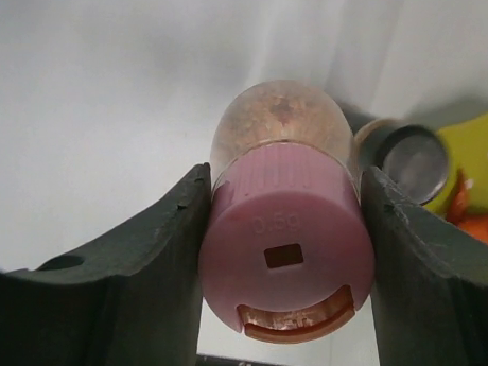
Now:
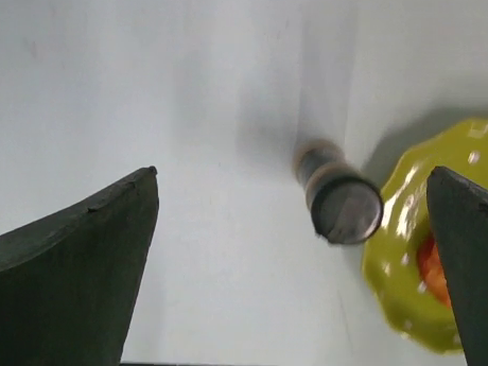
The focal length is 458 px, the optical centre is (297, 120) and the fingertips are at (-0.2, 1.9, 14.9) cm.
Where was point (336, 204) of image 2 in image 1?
[402, 157]
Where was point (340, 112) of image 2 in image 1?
[371, 78]
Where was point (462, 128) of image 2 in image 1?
out of view
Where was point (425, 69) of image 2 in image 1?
[463, 51]
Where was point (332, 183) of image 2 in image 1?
[402, 131]
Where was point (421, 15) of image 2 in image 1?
out of view
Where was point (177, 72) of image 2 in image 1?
out of view
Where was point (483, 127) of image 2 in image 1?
out of view
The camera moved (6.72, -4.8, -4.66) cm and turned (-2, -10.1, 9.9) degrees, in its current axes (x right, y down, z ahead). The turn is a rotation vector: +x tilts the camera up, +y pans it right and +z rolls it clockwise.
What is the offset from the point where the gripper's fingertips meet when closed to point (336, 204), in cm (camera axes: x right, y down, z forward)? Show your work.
Same point in image 1: (402, 157)
Lens distortion: small
Corrected for the turn = (402, 157) rotated by (2, 10.1, -9.9) degrees = (495, 116)
Parallax in x = 495 - 336 = 159 px
Pixels from centre = 495 - 297 = 198 px
Depth = (focal length * move right - pixels from centre * move ahead) / parallax = (458 * 6.72 - 198 * (-4.66)) / 159 = (3077.76 - (-922.68)) / 159 = 4000.44 / 159 = 25.2 cm
Right of the camera = (x - centre x) * depth / focal length = (336 - 297) * 25.2 / 458 = 2.1 cm
Down from the camera = (y - centre y) * depth / focal length = (204 - 120) * 25.2 / 458 = 4.6 cm
Offset = (right, down, depth) - fingertips = (2.1, 4.6, 25.2) - (-0.2, 1.9, 14.9) = (2.3, 2.7, 10.3) cm
Between the fingers? no
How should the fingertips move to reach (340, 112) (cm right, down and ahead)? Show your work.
Same point in image 1: (371, 78)
Lens distortion: small
Corrected for the turn = (371, 78) rotated by (2, 10.1, -9.9) degrees = (447, 40)
Parallax in x = 447 - 340 = 107 px
Pixels from centre = 447 - 297 = 150 px
Depth = (focal length * move right - pixels from centre * move ahead) / parallax = (458 * 6.72 - 150 * (-4.66)) / 107 = (3077.76 - (-699)) / 107 = 3776.76 / 107 = 35.3 cm
Right of the camera = (x - centre x) * depth / focal length = (340 - 297) * 35.3 / 458 = 3.3 cm
Down from the camera = (y - centre y) * depth / focal length = (112 - 120) * 35.3 / 458 = -0.6 cm
Offset = (right, down, depth) - fingertips = (3.3, -0.6, 35.3) - (-0.2, 1.9, 14.9) = (3.5, -2.5, 20.4) cm
Between the fingers? no
